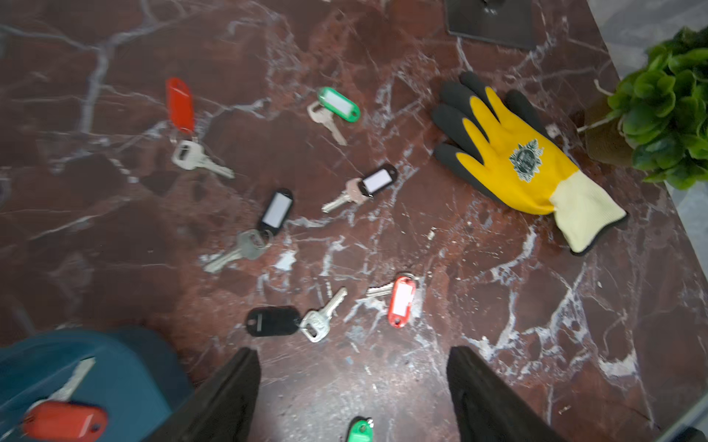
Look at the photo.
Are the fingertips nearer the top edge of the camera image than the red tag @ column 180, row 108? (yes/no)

no

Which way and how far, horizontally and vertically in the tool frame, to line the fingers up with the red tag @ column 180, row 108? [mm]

156 millimeters to the left, 71 millimeters up

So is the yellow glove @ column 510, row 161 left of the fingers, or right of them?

right

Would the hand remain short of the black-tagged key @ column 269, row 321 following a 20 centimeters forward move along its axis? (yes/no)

no

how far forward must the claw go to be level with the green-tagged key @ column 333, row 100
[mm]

~234 millimeters

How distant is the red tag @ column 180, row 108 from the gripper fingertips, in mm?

~250 millimeters

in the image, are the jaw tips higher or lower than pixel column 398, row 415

higher

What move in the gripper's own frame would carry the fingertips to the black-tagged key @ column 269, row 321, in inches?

3.0 inches to the left, 3.5 inches down, 3.9 inches forward

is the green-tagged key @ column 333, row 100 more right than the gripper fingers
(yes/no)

no

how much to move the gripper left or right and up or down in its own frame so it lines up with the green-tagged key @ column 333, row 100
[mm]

21 millimeters to the left, 75 millimeters up

